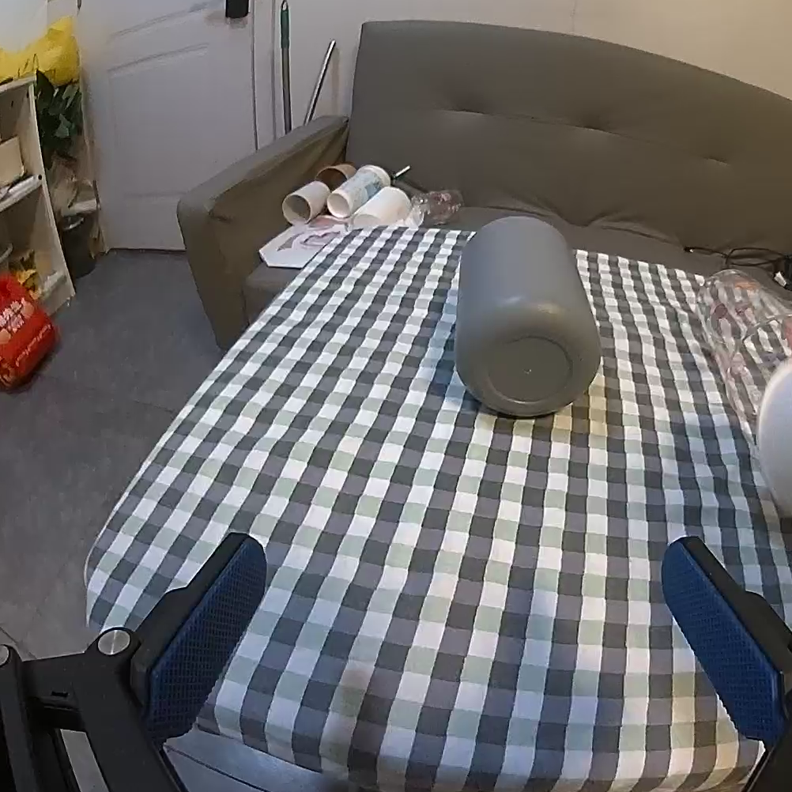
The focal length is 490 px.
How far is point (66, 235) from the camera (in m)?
1.266
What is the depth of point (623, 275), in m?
0.381
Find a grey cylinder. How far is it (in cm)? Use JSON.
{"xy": [525, 314], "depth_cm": 20.4}
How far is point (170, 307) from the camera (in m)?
1.241
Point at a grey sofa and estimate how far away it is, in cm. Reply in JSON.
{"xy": [560, 129], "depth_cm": 95.6}
